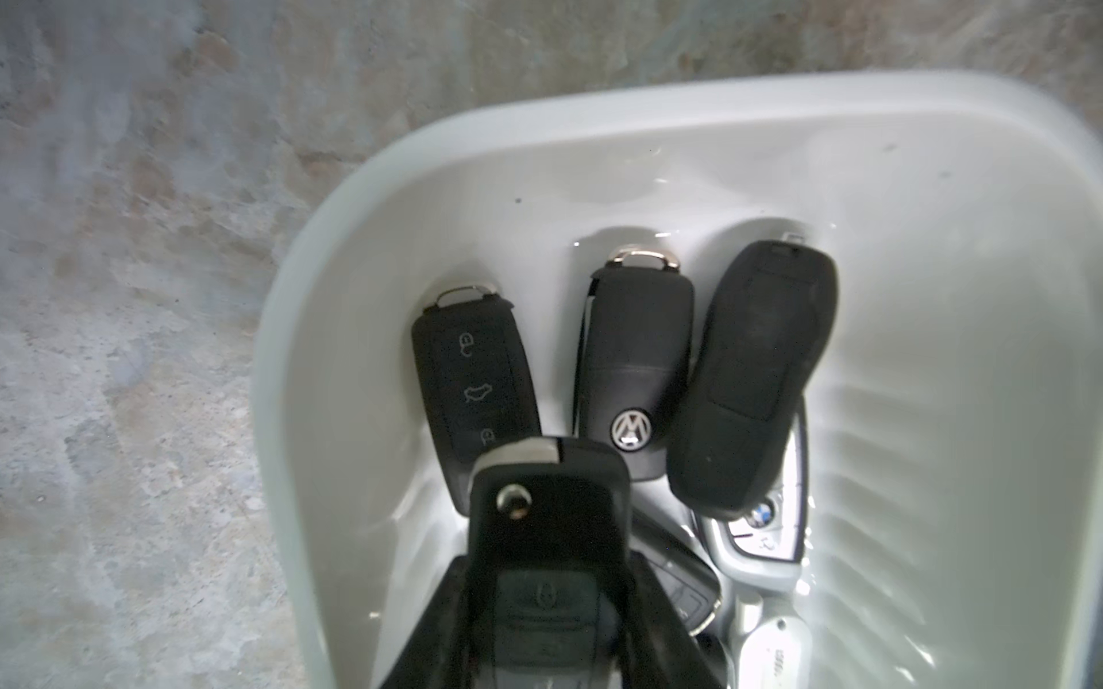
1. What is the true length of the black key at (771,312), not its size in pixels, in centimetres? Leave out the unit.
7.7
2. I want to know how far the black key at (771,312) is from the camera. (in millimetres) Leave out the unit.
109
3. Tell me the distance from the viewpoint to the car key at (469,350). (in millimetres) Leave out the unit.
112
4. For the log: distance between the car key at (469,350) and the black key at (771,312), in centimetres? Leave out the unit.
8.7
